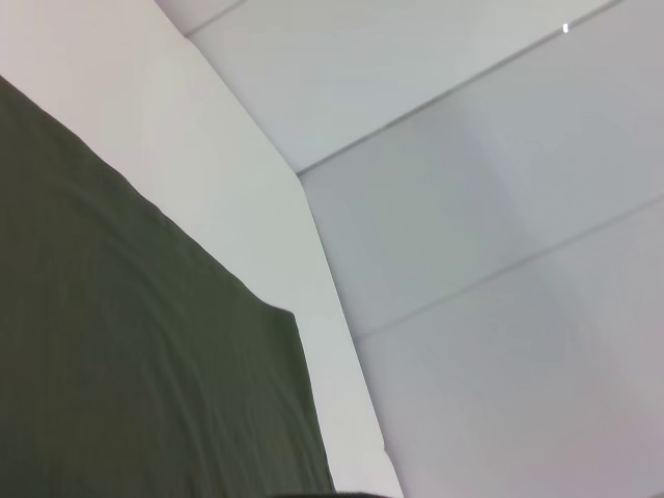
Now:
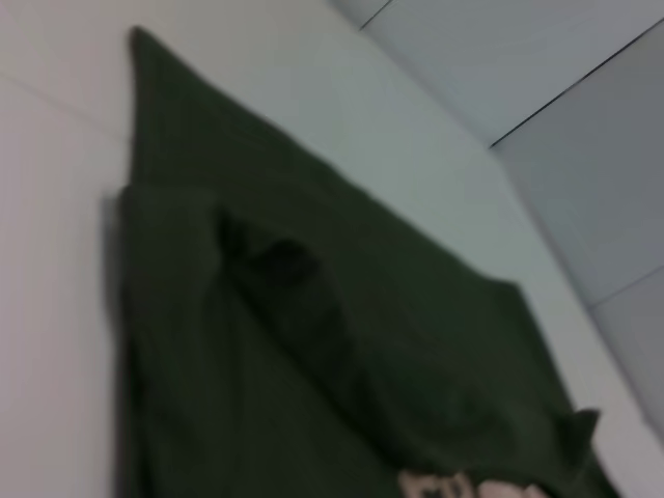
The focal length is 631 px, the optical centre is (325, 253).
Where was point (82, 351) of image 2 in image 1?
out of view
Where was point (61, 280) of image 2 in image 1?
out of view
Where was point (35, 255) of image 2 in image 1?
out of view
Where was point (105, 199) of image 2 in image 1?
out of view
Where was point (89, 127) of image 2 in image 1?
out of view
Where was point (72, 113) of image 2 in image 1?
out of view
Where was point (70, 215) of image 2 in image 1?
out of view
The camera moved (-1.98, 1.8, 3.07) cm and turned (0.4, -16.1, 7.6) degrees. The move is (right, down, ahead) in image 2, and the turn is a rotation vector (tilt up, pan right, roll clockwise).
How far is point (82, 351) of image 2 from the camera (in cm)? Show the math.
In image 1: out of view, so can't triangulate
Depth ≈ 25.2 cm
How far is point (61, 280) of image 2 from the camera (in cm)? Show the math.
In image 1: out of view, so can't triangulate
Depth ≈ 26.5 cm
